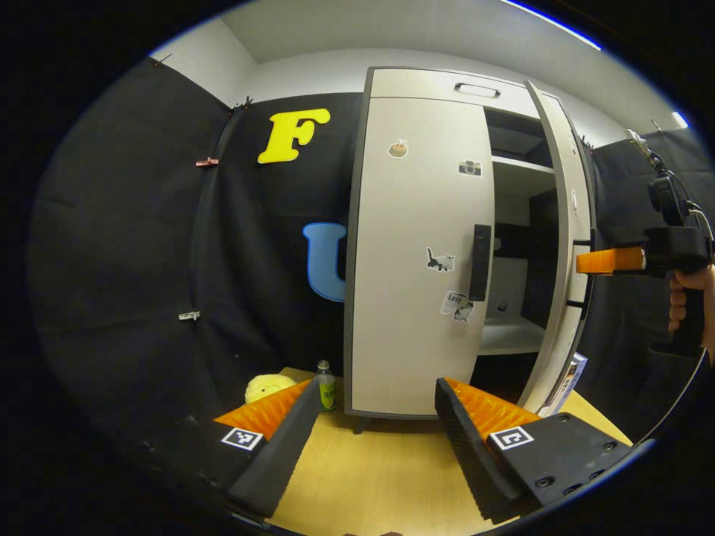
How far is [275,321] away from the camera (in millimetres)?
874

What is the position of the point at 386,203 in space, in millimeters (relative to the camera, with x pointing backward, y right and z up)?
(-408, 51, 130)

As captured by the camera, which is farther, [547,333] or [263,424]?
[547,333]

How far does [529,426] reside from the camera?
56mm

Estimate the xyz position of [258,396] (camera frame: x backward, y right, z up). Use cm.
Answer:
(-53.7, -28.4, -40.4)

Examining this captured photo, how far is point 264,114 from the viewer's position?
0.801m

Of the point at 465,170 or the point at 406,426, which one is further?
the point at 406,426

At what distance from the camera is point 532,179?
42.8 centimetres

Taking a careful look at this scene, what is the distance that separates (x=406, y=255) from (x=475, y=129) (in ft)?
1.100

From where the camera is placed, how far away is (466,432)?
0.231 feet

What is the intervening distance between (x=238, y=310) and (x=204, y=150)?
776mm

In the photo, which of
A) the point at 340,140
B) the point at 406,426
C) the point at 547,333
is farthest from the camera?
the point at 340,140

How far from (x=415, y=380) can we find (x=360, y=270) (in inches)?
11.29

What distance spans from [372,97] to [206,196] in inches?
30.07

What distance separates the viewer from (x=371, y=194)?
0.411m

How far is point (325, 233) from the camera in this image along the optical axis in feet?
2.731

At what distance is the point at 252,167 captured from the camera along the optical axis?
0.832 metres

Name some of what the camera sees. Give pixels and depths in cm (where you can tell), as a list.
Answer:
- small green bottle (325, 386): 59.9 cm
- yellow plush toy (266, 386): 57.7 cm
- shoe cabinet (421, 83)
- wooden table (383, 476)
